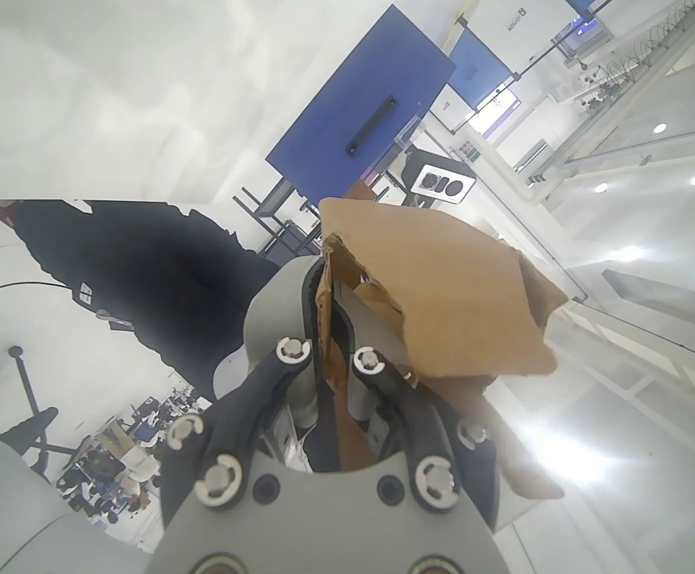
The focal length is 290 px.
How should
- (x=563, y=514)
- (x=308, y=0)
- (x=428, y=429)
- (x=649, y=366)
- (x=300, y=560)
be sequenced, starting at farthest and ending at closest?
(x=649, y=366) → (x=563, y=514) → (x=308, y=0) → (x=428, y=429) → (x=300, y=560)

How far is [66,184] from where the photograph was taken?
8.99 inches

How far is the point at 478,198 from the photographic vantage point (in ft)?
18.638

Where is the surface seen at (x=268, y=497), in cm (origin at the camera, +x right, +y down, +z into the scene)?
(-1.7, 4.4, 5.9)

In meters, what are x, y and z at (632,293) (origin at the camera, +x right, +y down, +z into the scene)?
(4.884, 0.107, 4.975)

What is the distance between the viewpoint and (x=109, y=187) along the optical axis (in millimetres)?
274

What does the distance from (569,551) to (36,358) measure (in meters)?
5.630

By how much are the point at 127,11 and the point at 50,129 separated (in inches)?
3.83

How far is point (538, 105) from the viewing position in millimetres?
5438

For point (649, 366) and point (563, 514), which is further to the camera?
point (649, 366)

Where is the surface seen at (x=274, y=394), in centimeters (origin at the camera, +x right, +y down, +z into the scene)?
(-2.0, 2.9, 7.8)

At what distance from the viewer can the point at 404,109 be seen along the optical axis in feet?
1.981

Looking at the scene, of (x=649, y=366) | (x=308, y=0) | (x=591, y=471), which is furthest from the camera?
(x=649, y=366)

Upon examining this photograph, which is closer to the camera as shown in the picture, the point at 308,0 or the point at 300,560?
the point at 300,560

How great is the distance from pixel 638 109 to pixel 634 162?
1.077 metres

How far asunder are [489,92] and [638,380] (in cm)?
513.3

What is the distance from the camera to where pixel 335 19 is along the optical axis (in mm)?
383

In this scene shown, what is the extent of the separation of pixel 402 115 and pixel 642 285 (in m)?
6.135

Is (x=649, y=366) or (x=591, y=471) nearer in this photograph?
(x=591, y=471)

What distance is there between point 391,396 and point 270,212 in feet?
6.829

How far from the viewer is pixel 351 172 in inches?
25.20

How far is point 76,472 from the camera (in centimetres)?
236.8

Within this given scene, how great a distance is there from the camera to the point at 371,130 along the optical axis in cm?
60.3
